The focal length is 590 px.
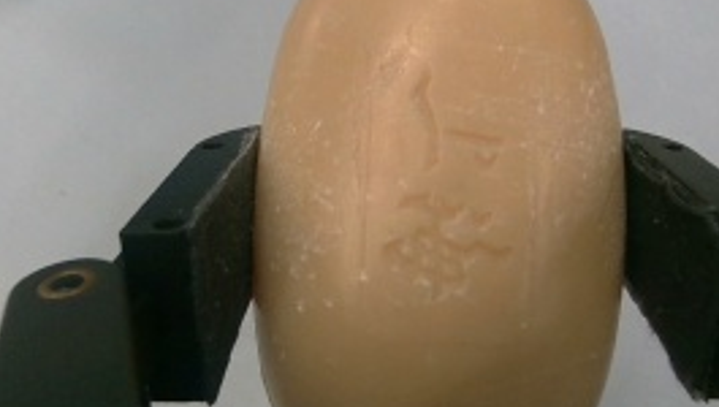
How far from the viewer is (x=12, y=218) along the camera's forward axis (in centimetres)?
19.3

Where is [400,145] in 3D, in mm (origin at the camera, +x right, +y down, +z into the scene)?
(6, -8, 78)

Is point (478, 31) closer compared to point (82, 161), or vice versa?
point (478, 31)

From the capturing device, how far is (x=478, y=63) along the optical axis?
0.080 metres

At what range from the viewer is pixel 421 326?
0.076 meters

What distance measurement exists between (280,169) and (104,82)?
14.1 centimetres

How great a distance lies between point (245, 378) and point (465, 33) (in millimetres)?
129

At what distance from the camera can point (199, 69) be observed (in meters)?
0.197

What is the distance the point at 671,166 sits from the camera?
8.4cm

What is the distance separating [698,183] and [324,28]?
0.188 ft

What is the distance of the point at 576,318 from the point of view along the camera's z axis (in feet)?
0.260

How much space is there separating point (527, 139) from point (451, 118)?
11 millimetres

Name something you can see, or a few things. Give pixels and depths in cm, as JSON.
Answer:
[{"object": "soap bar", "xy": [440, 218], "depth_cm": 7.7}]

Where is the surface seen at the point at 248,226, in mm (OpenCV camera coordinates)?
(-17, 3, 91)

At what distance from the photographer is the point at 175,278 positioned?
0.073 meters

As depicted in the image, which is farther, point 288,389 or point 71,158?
point 71,158

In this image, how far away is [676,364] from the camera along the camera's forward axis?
8.0 cm
